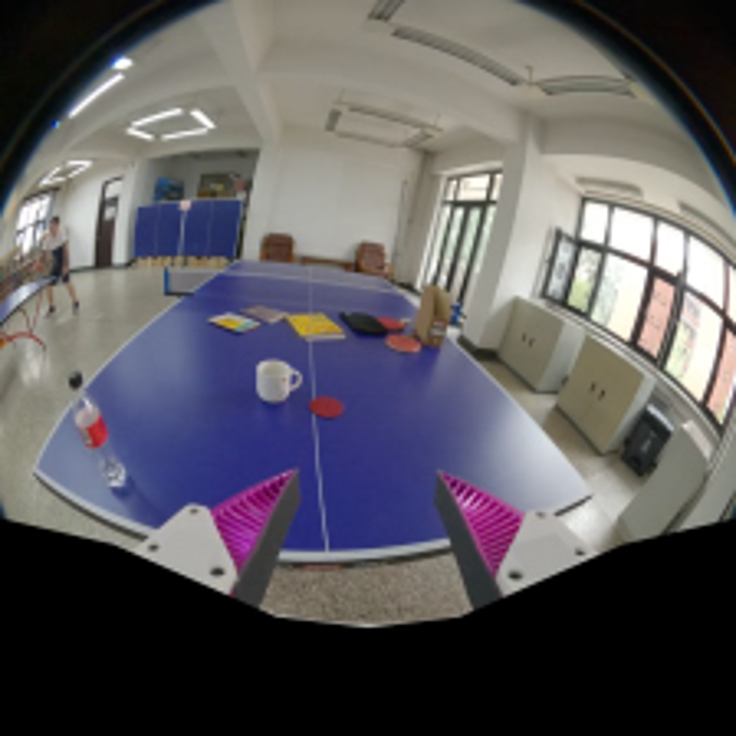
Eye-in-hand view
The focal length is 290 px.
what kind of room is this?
it looks like an indoor table tennis room with white walls and big windows.

Could you estimate how far the surface at 484,415 is from the camera? A rough figure will do.
87cm.

What's the distance to the white mug at 277,382 from the camera position? A rough figure will do.
69cm.

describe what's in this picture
a gripper with pink fingers reaches toward a blue ping pong table holding a white mug, a plastic bottle, red round pieces, some colorful flat items and a brown paper bag, with a person standing in the background.

Judging from the image, how far is the white mug at 277,382 from the point at 326,409? A rough figure will do.
15cm.

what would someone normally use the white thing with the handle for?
it's normally used for drinking things like coffee or tea.

How far is the point at 326,409 from where the picture was taken? A rough figure will do.
74cm.

